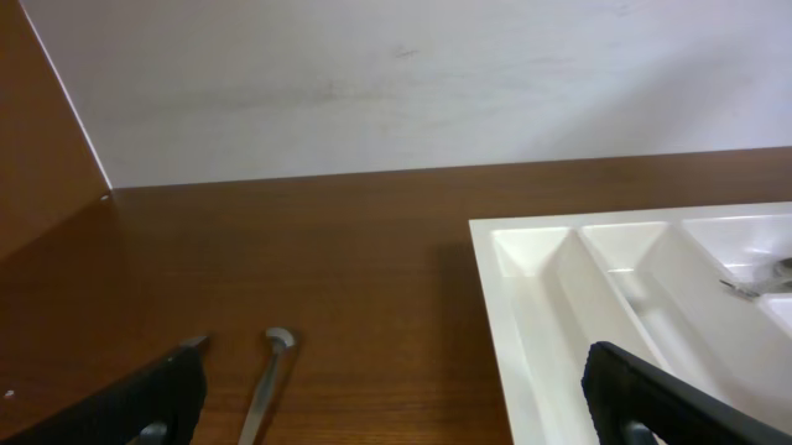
Which direction and how far sideways to align the fingertips with the metal spoon at 281,339?
1) 9.7 cm to the right
2) 9.7 cm to the left
-> 2
find the forward offset of the metal spoon at 281,339 from the fingertips along the gripper's axis
1) 7.5 cm
2) 11.8 cm
3) 18.7 cm
-> 3
